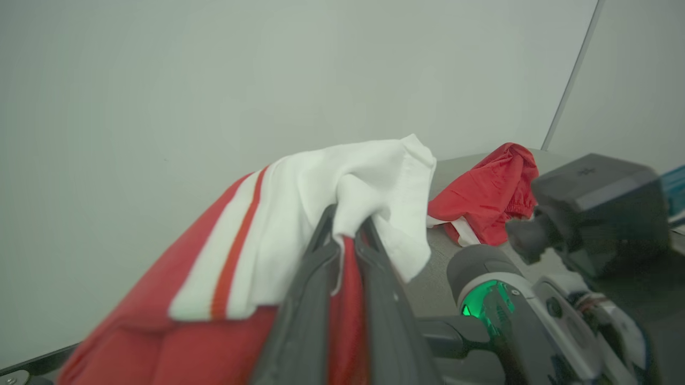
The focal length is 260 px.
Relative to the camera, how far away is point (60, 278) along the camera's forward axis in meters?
0.470

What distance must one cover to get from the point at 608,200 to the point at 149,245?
2.254 feet

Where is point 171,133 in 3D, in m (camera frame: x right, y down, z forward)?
(-0.320, -0.134, 0.474)

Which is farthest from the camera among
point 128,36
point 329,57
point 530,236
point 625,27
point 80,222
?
point 625,27

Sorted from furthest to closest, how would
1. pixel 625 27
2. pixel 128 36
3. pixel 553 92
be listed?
pixel 553 92
pixel 625 27
pixel 128 36

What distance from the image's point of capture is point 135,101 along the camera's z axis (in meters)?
0.420

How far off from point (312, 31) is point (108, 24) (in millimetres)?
341

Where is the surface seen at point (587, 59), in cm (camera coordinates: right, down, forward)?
(100.9, -61.0, 102.4)

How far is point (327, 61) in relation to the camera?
57.8cm

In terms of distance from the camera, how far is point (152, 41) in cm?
39.7

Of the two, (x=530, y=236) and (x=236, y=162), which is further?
(x=236, y=162)

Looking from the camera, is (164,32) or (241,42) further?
(241,42)

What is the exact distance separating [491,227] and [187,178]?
592 millimetres

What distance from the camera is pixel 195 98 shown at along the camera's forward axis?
469 millimetres

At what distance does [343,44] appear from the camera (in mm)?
577

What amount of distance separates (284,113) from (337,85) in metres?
0.147

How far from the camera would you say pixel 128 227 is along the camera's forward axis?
1.654 ft

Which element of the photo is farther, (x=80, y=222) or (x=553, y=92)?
(x=553, y=92)

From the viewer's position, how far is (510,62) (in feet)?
3.088

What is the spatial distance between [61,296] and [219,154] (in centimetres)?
42.1

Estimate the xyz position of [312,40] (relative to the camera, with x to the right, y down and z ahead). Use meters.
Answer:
(-0.066, -0.346, 0.536)

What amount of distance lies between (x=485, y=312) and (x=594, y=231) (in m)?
0.064

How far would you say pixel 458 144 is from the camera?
102.4 centimetres
